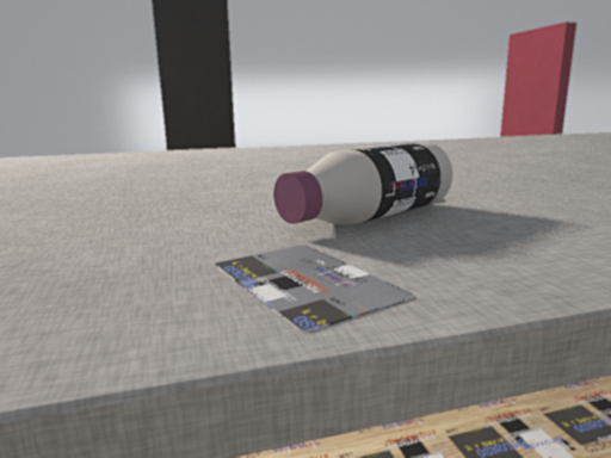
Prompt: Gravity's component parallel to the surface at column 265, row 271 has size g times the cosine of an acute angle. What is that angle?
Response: 90 deg.

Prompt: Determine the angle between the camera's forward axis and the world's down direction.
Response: 75 deg.

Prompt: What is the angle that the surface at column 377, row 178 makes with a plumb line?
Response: 21 deg.

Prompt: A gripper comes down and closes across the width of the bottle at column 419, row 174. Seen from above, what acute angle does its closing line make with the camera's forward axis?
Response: 41 deg.

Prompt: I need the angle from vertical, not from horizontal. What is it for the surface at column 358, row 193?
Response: 2 deg.

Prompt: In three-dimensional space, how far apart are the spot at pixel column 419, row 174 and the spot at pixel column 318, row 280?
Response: 13.8 centimeters.

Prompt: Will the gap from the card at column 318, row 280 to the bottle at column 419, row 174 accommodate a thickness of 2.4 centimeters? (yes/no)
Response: No.

